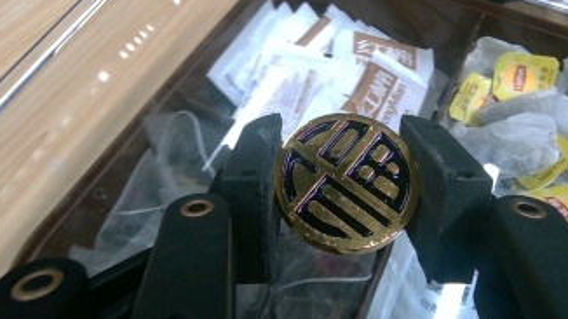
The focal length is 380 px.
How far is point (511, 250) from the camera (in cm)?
6.3
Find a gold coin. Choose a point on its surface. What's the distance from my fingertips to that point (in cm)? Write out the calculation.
Where the fingertips would meet: at (339, 156), depth ≈ 11.2 cm
Gold coin: at (347, 190), depth ≈ 9.2 cm
Forward = object depth − fingertip depth = 9.2 − 11.2 = -2.0 cm
Right of the fingertips ≈ 0.0 cm
Down from the fingertips ≈ 0.7 cm
Total distance = √(forward² + right² + down²) = √((-2.0)² + 0.0² + 0.7²) = 2.1 cm
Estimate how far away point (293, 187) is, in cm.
9.3
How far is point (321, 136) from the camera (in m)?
0.100
